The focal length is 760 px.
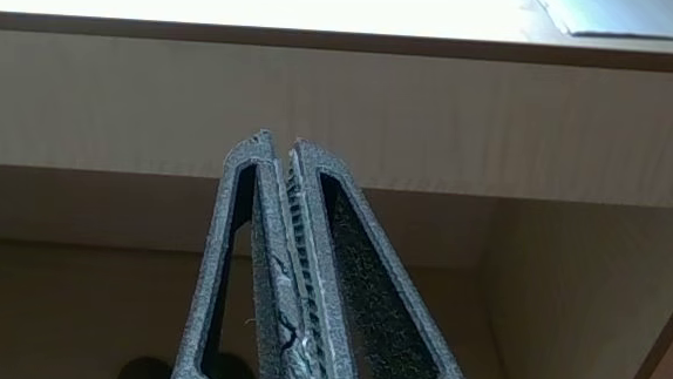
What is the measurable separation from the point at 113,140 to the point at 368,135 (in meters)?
0.241

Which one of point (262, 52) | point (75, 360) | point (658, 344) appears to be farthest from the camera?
point (75, 360)

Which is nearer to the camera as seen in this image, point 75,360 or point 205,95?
point 205,95

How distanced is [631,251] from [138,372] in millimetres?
757

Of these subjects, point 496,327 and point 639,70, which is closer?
point 639,70

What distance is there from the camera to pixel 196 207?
141.0cm

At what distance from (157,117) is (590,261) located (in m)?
0.659

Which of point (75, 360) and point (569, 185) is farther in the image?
point (75, 360)

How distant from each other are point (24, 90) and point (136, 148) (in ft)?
0.383

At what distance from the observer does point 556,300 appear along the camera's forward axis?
1183mm

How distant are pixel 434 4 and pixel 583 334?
585 mm

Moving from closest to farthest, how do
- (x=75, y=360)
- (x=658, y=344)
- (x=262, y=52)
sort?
1. (x=262, y=52)
2. (x=658, y=344)
3. (x=75, y=360)

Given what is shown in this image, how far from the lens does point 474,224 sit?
4.890 ft

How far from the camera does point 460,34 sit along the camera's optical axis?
26.02 inches

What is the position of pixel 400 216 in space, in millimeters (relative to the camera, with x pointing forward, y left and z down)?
(1461, -114, 50)

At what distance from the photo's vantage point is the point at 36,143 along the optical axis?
69.8 cm

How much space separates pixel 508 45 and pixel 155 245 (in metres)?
0.977

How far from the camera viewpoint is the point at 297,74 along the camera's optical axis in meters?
0.668

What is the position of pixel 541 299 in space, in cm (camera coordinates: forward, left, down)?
(124.2, -31.4, 17.2)

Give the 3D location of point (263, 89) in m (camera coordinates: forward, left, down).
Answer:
(0.676, 0.068, -0.090)

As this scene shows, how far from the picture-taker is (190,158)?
717mm

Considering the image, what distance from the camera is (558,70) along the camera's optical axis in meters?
0.682

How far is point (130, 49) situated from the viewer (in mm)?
643
